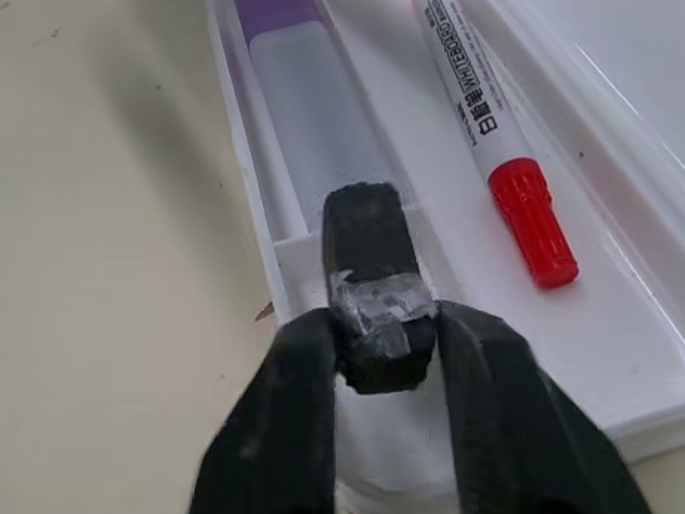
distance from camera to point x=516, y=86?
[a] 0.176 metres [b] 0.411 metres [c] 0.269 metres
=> [a]
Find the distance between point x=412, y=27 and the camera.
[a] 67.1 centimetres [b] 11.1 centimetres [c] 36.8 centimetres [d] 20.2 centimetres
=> [d]
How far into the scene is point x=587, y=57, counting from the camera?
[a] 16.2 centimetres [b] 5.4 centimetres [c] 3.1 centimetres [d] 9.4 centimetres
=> [a]
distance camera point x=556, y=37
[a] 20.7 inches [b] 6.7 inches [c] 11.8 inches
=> [b]
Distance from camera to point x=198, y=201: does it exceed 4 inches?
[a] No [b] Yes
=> [b]
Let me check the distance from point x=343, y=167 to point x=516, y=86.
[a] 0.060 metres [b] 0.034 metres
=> [a]
